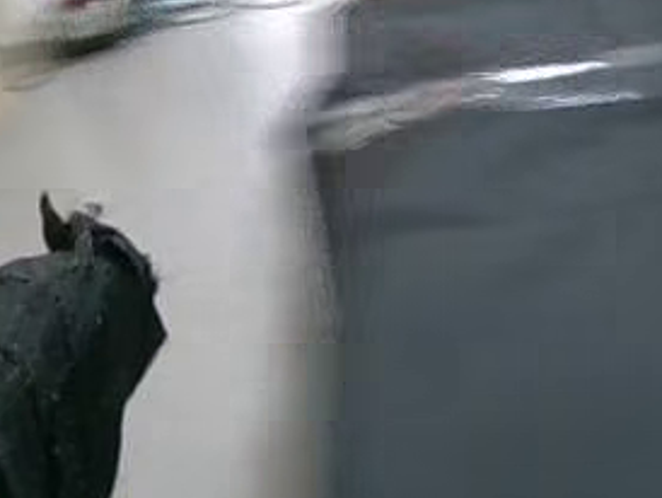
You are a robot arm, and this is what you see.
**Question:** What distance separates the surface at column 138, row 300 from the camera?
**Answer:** approx. 0.099 m

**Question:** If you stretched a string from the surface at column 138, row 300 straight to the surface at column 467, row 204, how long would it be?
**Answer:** approx. 0.278 m

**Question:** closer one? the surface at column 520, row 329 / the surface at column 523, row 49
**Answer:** the surface at column 520, row 329

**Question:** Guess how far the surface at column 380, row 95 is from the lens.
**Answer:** approx. 0.484 m

